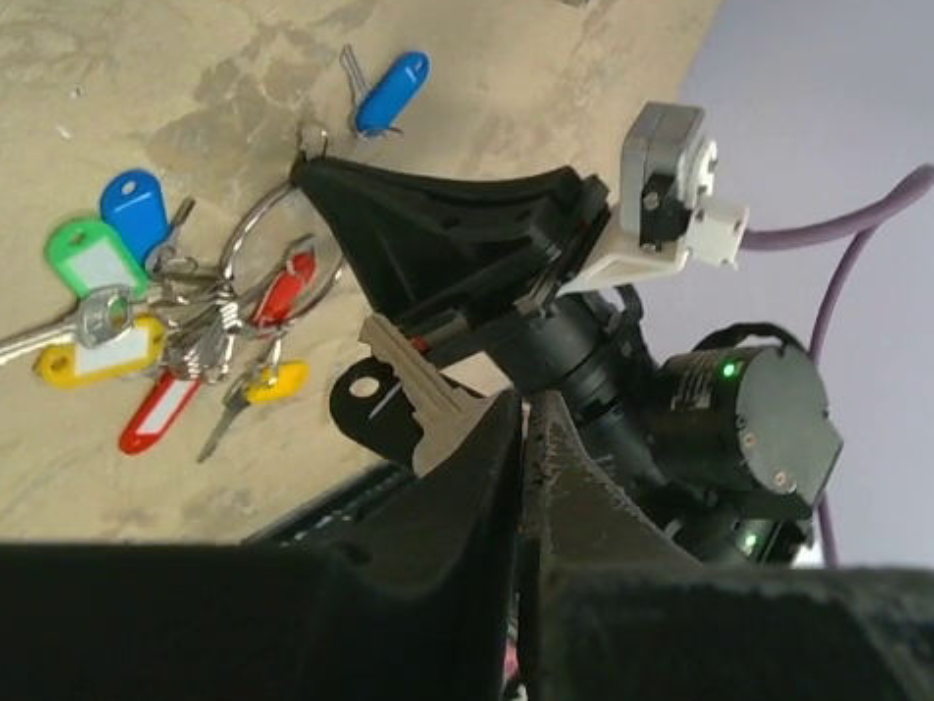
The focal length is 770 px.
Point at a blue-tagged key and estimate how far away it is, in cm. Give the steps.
Pixel: (132, 203)
Edge pixels: (115, 231), (161, 194)
Size in the image = sqrt((161 - 115)^2 + (231 - 194)^2) = 59 px
True size ≈ 2.0 cm
Distance = focal length * true size / size in the image = 770 * 2.0 / 59 = 26.1 cm
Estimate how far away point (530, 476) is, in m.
0.099
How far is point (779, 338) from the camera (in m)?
0.317
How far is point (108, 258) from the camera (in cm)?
26.9
